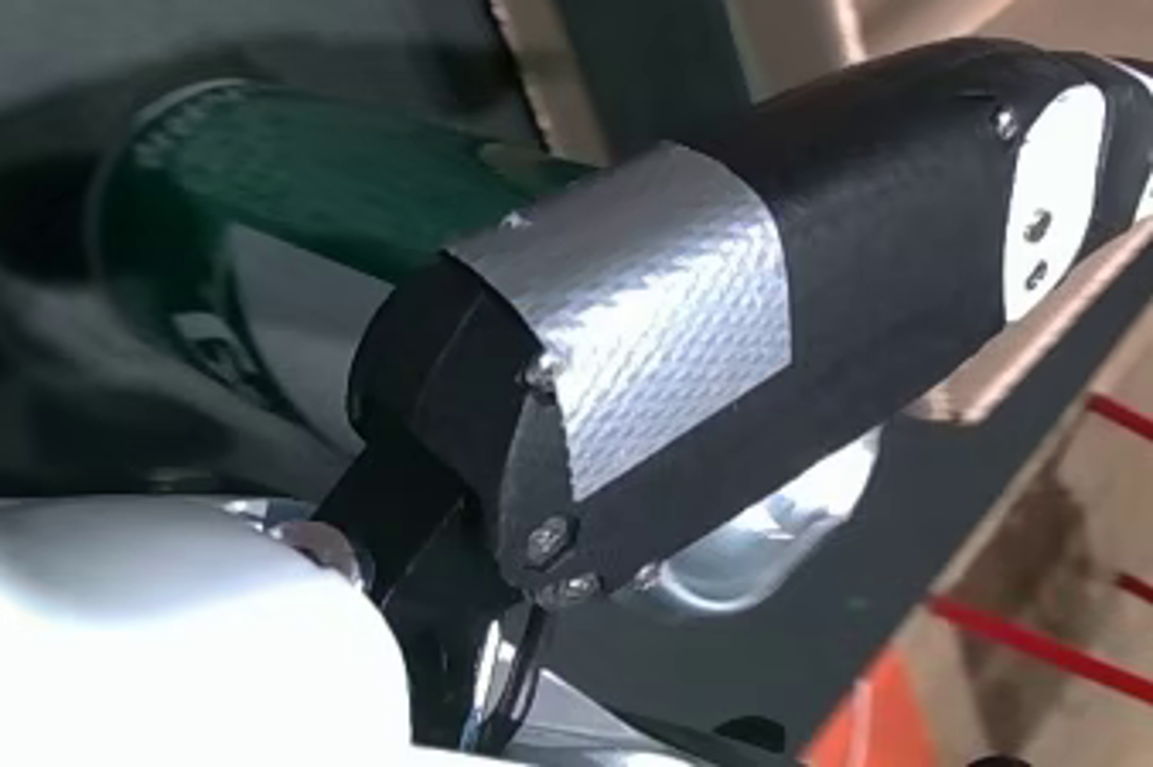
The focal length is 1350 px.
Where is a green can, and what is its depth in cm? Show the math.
Location: (257, 219)
Edge pixels: (220, 378), (379, 112)
Size in the image = sqrt((379 - 220)^2 + (378 - 112)^2) = 310 px
True size: about 4.6 cm
Distance from the camera = focal length * true size / size in the image = 1350 * 4.6 / 310 = 20.0 cm
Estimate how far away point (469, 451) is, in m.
0.10
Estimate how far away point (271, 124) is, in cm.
20.4
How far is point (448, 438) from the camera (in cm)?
9.6
